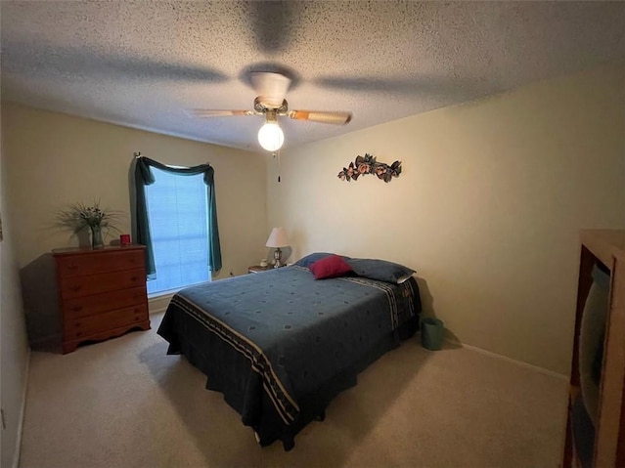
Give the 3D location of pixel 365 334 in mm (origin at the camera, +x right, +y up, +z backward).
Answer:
(410, -782, -1961)

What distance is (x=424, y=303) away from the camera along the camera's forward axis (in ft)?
8.74

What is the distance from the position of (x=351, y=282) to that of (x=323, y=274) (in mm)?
335

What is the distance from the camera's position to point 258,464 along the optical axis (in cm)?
133

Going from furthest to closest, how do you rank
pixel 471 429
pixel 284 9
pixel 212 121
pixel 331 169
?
pixel 331 169, pixel 212 121, pixel 471 429, pixel 284 9

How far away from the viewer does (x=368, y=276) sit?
2641 millimetres

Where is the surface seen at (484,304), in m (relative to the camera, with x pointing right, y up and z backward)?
(1.56, -0.64, -2.29)

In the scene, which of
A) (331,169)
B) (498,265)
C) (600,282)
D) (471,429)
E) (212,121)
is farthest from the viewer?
(331,169)

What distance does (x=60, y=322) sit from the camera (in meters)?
2.55

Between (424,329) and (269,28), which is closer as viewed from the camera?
(269,28)

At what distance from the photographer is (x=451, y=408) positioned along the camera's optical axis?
5.53 ft

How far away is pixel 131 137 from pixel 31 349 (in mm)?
2381

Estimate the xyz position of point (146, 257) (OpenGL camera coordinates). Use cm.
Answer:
(-199, -28, -303)

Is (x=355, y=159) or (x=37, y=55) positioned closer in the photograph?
(x=37, y=55)

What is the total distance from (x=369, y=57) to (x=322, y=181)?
198 centimetres

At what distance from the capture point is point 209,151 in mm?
3685

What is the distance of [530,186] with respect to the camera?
6.59ft

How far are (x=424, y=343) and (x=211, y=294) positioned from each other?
6.70 ft

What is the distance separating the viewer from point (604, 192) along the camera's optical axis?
174 centimetres

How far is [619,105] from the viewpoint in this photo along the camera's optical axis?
1.67 m

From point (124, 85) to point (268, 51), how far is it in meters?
1.27

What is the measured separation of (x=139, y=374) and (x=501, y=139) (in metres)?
3.56

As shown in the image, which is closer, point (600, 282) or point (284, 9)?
point (600, 282)
